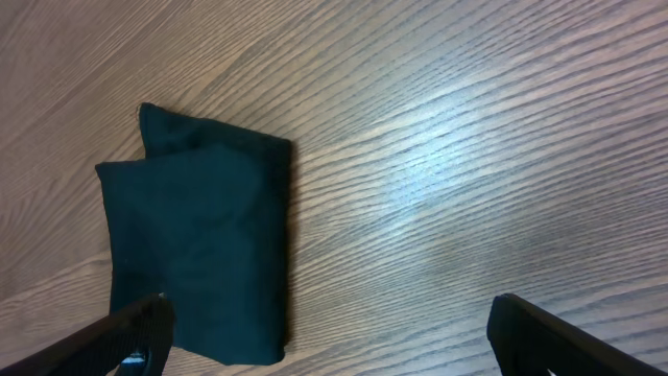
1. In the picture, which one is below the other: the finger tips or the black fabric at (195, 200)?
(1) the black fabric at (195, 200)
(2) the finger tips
2
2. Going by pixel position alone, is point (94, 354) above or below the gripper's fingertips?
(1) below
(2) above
1
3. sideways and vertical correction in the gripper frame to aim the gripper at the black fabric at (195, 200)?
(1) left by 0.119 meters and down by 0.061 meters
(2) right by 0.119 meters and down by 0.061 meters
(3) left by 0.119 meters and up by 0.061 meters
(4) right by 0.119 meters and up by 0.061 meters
1
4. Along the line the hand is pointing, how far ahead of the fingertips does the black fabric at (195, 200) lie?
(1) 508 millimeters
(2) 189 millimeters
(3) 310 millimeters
2
